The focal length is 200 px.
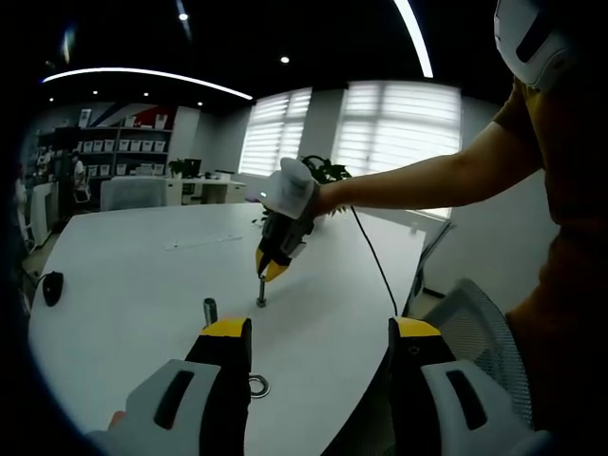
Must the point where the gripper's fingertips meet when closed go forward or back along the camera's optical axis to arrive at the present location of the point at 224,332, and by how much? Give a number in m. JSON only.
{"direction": "back", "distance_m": 0.026}

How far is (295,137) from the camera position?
3.189 meters

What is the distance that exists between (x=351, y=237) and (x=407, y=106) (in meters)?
2.187

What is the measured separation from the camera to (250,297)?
374 millimetres

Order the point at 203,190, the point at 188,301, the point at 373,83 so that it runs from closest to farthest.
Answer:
the point at 188,301, the point at 373,83, the point at 203,190

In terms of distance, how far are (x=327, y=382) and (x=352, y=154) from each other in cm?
272.5

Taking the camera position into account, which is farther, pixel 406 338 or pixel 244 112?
pixel 244 112

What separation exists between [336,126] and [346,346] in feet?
9.590

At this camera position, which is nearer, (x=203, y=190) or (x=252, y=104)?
(x=203, y=190)

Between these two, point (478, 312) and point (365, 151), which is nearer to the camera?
point (478, 312)

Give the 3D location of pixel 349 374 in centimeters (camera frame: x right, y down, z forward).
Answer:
(5.1, 20.3, 23.2)

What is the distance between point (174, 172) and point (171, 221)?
2.653m

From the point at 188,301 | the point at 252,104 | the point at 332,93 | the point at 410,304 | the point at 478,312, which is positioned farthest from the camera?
the point at 252,104

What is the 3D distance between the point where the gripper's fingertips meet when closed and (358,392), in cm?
18.5

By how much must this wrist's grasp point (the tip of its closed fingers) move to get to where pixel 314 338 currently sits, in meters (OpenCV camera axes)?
(-0.001, 0.116, 0.185)

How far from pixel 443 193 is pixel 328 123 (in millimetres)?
2925

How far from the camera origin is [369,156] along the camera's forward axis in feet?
7.989

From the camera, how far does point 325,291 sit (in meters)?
0.464

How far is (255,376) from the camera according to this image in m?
0.202

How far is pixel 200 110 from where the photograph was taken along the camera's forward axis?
159.66 inches

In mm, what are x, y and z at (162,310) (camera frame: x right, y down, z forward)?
(-261, 134, 257)

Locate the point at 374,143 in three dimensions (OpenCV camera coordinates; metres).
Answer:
(0.803, -1.168, 2.369)

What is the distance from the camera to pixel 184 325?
24.8cm

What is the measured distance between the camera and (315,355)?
0.861 feet

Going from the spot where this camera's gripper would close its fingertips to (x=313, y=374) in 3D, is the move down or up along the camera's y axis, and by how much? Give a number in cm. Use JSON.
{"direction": "down", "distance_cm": 13.5}

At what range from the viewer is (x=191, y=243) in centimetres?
55.1

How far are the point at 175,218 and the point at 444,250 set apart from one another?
2.408 m
